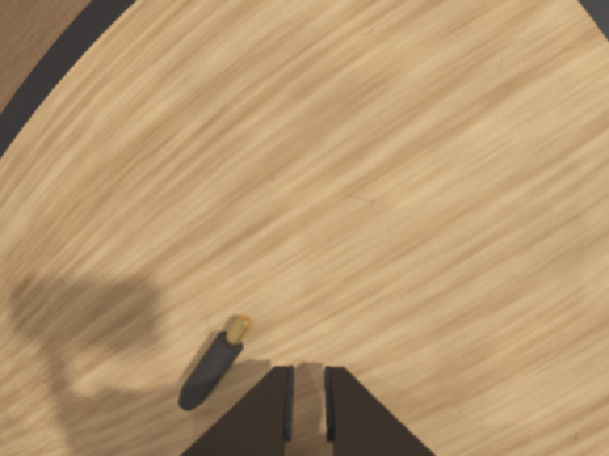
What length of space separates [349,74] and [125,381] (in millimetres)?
155

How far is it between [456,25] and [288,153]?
0.231 ft

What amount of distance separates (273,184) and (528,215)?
0.083m

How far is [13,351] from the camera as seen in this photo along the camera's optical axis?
0.628 ft

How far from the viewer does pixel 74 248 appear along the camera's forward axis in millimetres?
169

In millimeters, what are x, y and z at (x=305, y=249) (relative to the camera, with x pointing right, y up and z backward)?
(0, -7, -137)

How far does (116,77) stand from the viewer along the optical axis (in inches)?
6.20

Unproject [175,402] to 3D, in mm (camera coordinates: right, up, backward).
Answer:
(-54, -72, -158)

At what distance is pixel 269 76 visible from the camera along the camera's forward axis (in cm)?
13.8

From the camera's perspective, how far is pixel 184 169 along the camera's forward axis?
14.9 cm

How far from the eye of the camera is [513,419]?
119 mm

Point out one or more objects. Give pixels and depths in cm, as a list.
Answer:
- plug [214, 364]: 13.9 cm

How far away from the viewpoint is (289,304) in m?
0.140

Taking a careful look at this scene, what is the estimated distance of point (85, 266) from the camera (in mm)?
167

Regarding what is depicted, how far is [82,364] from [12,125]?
13.0cm
